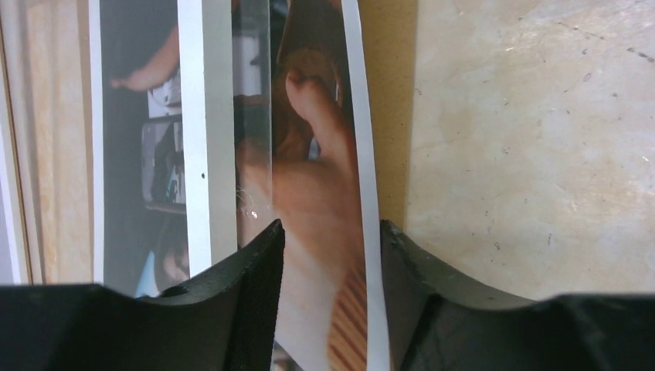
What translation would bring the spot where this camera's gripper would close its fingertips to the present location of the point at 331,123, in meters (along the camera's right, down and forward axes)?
(-0.001, -0.051, 0.021)

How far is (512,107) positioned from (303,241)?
121 millimetres

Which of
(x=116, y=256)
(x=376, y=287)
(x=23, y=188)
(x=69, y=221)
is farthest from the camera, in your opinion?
(x=23, y=188)

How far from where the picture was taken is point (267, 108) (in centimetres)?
18.9

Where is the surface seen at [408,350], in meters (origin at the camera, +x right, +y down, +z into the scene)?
(0.020, 0.045, 0.090)

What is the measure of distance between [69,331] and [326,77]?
6.11 inches

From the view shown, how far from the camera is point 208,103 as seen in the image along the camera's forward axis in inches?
7.22

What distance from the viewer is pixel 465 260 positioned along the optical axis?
152 mm

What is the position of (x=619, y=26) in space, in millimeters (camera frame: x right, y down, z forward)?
(103, -57, 119)

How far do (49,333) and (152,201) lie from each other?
25.7 cm

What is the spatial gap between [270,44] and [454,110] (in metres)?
0.105

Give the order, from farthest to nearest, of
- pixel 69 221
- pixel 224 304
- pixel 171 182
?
pixel 69 221
pixel 171 182
pixel 224 304

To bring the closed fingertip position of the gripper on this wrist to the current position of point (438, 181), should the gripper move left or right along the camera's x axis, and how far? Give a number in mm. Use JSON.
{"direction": "right", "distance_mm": 49}

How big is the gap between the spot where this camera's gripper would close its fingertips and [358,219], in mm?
23

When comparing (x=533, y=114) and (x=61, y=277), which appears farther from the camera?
(x=61, y=277)

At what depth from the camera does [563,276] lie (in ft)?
0.437

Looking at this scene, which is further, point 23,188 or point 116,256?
point 23,188

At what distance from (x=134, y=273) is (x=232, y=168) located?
0.537ft

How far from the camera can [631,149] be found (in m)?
0.120

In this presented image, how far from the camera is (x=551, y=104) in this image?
13.1 cm

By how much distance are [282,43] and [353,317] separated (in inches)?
5.94

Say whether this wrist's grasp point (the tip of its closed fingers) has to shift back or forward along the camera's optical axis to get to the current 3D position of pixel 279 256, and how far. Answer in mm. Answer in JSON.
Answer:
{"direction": "back", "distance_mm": 22}

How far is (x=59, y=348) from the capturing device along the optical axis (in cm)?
3.1

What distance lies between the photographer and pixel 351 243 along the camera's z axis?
17.2cm

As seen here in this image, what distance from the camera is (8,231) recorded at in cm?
43.1

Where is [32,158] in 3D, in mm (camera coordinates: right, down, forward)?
(-345, -31, 378)

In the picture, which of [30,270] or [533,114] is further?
[30,270]
